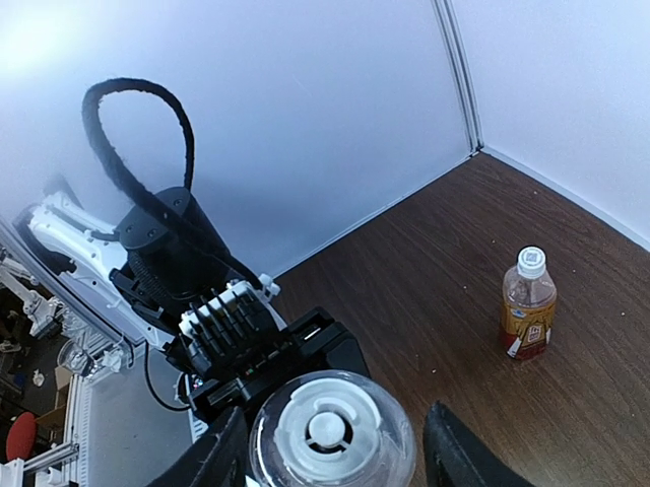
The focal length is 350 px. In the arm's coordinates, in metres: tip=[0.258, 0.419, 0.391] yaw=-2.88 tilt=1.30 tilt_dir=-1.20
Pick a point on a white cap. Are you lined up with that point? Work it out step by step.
White cap: pixel (531, 263)
Going straight down, the gripper lands at: (335, 425)
Gap right in the picture ≈ 0.145 m
Gap up in the picture ≈ 0.186 m
Picture right, in the arm's axes = (cos(yaw), sin(yaw)) = (cos(-2.88), sin(-2.88)) = (-0.966, -0.259)
Picture up, in the arm's axes = (-sin(yaw), cos(yaw)) = (0.259, -0.966)
Move = gap right × picture right + gap up × picture up = 0.145 × (-0.966, -0.259) + 0.186 × (0.259, -0.966) = (-0.092, -0.217) m
New position = tip + move = (0.258, 0.419) + (-0.092, -0.217) = (0.166, 0.202) m
Distance to move = √((-0.092)² + (-0.217)²) = 0.236 m
Lined up (within 0.02 m)? 0.236 ≥ 0.02, so no
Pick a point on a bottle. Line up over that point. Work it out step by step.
Bottle: pixel (529, 288)
Going straight down, the gripper lands at: (335, 425)
Gap right in the picture ≈ 0.141 m
Gap up in the picture ≈ 0.179 m
Picture right, in the arm's axes = (cos(yaw), sin(yaw)) = (cos(-2.88), sin(-2.88)) = (-0.966, -0.259)
Picture up, in the arm's axes = (-sin(yaw), cos(yaw)) = (0.259, -0.966)
Move = gap right × picture right + gap up × picture up = 0.141 × (-0.966, -0.259) + 0.179 × (0.259, -0.966) = (-0.090, -0.209) m
New position = tip + move = (0.258, 0.419) + (-0.090, -0.209) = (0.168, 0.210) m
Distance to move = √((-0.090)² + (-0.209)²) = 0.228 m
Lined up before the move (within 0.02 m)? 0.228 ≥ 0.02, so no
